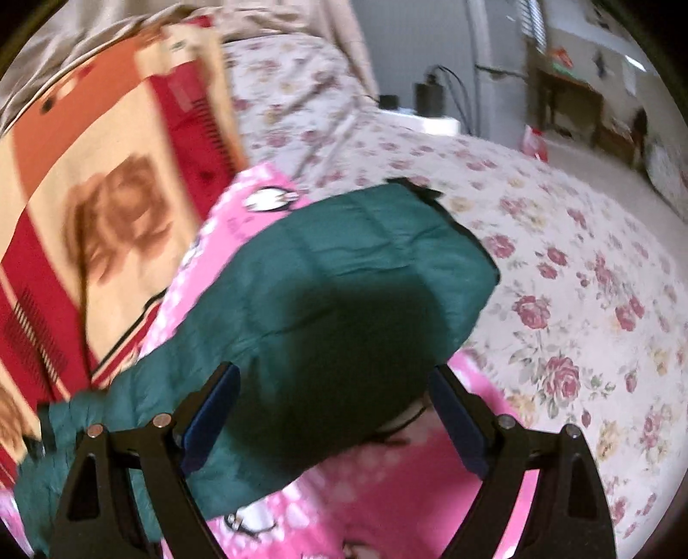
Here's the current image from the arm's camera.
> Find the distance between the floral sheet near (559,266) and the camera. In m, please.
0.154 m.
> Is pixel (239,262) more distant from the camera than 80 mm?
Yes.
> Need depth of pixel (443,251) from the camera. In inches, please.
5.3 in.
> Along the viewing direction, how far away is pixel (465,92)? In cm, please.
44.7 cm.
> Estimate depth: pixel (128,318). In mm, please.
256 mm.
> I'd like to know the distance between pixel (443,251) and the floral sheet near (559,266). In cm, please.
12.3 cm.
